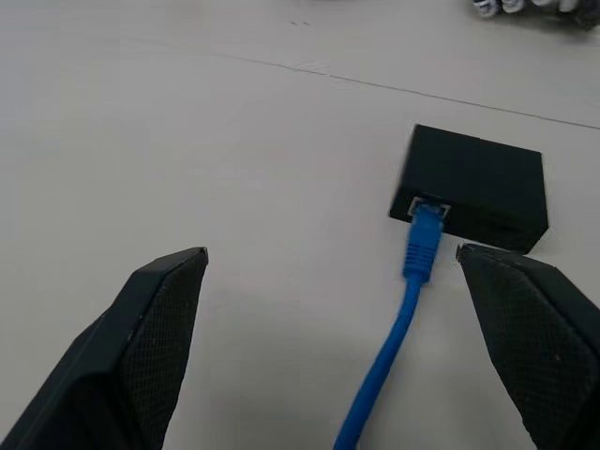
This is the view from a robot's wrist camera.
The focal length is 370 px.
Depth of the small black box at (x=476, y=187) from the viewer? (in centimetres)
About 15.3 cm

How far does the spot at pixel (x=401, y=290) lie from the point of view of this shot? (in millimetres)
About 143 mm

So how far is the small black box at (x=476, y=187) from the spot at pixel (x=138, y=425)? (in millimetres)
About 145 mm

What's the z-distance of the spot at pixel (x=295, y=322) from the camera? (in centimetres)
About 12.9 cm

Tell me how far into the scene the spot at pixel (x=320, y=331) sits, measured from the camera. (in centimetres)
About 12.9 cm

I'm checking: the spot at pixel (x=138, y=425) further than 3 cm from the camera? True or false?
True

